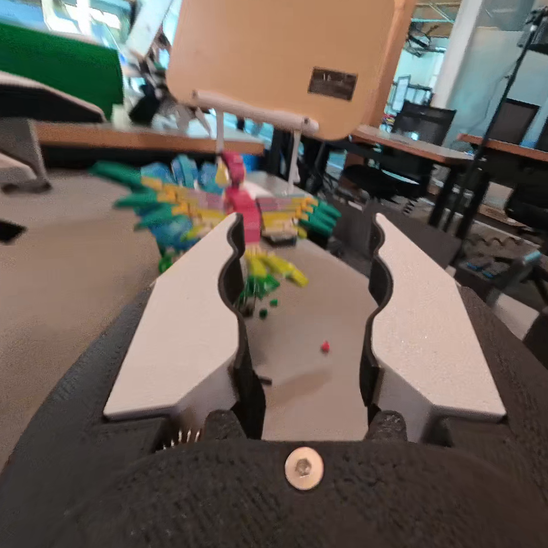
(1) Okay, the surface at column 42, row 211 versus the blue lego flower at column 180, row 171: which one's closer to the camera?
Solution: blue lego flower at column 180, row 171
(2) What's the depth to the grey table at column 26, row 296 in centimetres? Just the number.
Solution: 30.3
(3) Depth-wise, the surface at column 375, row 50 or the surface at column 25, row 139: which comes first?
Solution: surface at column 25, row 139
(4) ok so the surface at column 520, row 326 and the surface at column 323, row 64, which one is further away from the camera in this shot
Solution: surface at column 323, row 64
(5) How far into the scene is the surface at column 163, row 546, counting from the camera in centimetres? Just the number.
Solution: 4.8
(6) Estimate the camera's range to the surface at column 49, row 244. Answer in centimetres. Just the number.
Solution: 37.8
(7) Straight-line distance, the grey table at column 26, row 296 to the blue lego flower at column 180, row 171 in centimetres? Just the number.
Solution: 17.2
